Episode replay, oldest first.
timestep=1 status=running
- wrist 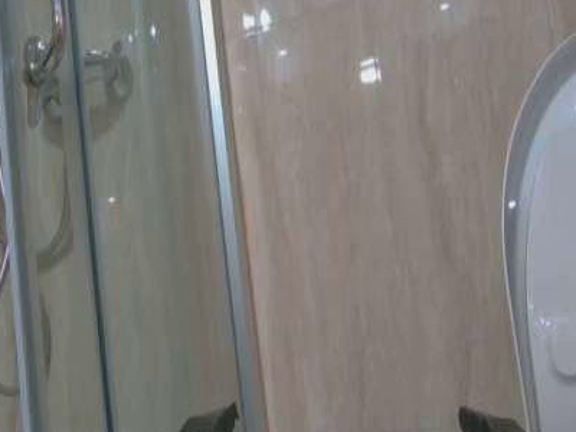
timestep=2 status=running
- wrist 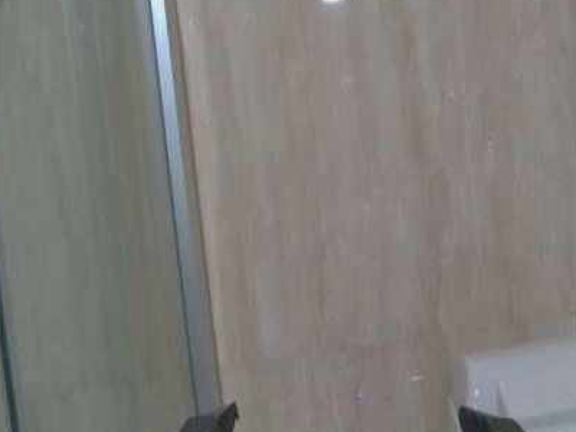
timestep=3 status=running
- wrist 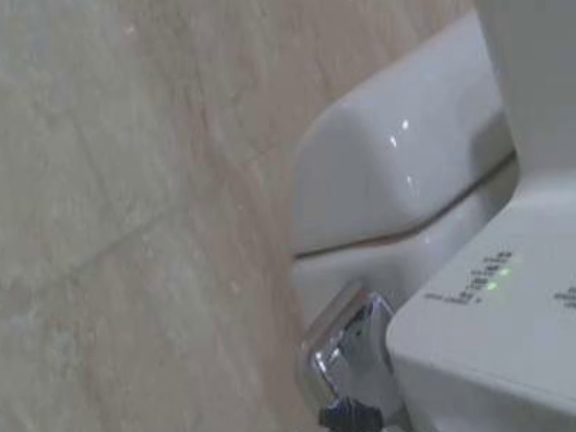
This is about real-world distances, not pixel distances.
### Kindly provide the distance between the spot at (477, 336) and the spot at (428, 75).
Approx. 160 mm

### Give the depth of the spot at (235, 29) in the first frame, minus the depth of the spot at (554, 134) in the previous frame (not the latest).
281 mm

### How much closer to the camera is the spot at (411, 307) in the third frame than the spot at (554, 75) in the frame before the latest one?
473 mm

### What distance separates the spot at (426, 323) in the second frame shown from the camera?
Approx. 669 mm

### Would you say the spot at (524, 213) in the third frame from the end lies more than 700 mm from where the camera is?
No

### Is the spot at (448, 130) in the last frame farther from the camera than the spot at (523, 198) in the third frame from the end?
No

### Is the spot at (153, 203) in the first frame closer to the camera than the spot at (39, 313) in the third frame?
No

